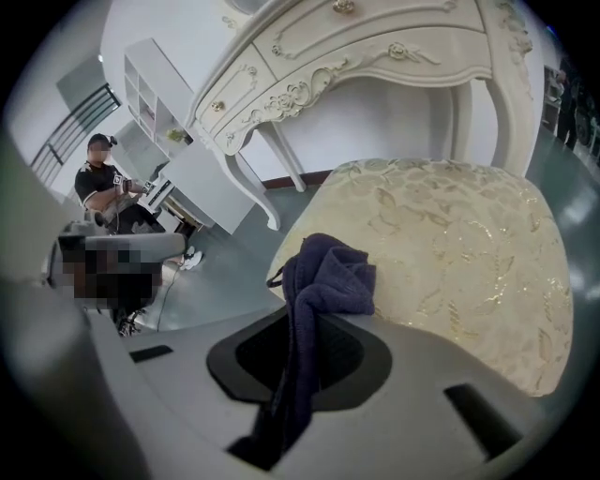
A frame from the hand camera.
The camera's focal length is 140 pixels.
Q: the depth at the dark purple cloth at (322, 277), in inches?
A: 4.0 inches.
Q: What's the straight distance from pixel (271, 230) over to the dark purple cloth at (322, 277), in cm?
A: Roughly 90.2 centimetres in a straight line.
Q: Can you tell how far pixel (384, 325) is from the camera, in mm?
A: Roughly 66 millimetres from the viewpoint.
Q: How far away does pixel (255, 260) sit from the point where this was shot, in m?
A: 0.885 metres, roughly.
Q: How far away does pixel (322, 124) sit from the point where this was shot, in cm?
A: Its depth is about 64.1 centimetres.
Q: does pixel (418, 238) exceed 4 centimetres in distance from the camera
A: yep
